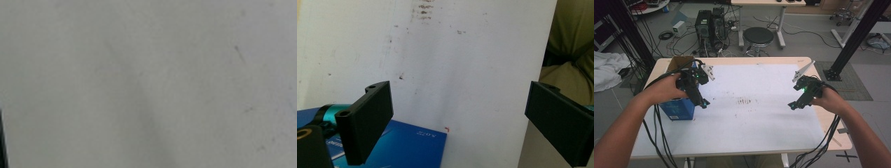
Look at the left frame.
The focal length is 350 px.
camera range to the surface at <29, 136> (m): 0.239
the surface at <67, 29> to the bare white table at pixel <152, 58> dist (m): 0.065
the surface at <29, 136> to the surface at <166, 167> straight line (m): 0.098
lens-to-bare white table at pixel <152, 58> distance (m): 0.252
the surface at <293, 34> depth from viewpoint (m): 0.259
